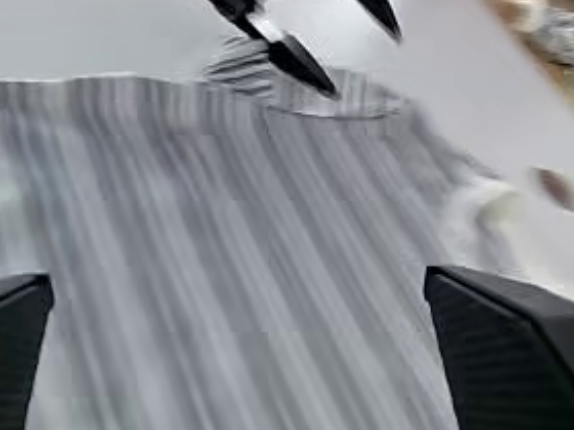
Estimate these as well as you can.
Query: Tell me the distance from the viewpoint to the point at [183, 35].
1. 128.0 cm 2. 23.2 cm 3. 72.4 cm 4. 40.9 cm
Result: 4.
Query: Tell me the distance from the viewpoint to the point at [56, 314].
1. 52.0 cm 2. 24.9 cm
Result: 2.
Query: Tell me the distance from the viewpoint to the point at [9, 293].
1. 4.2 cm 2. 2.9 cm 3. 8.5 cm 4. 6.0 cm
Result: 3.
